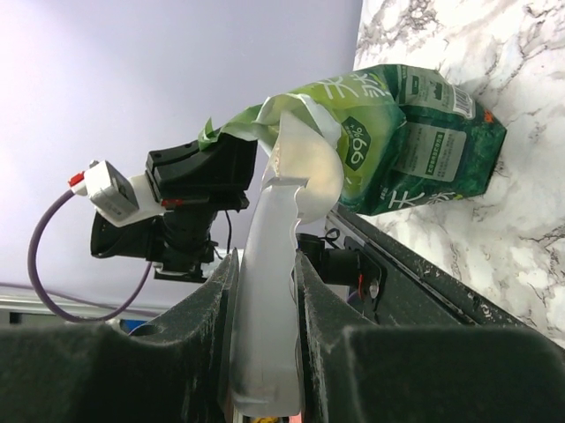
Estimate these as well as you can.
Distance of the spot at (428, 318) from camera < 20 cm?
no
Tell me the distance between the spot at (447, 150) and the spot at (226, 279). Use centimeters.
26.3 cm
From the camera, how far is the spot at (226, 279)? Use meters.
0.109 m
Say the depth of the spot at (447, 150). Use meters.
0.303 m
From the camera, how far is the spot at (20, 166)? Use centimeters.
77.1 cm
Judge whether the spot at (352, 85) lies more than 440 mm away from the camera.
no
